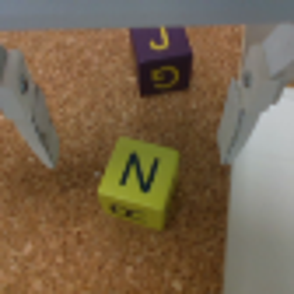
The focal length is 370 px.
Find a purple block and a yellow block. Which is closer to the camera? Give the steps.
Purple block: at (162, 68), depth ≈ 23.3 cm
Yellow block: at (138, 183), depth ≈ 18.4 cm
Depths: 18.4 < 23.3
Closer to the camera: yellow block
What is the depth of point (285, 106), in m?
0.246
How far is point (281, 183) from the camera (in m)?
0.217
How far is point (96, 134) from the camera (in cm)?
24.0
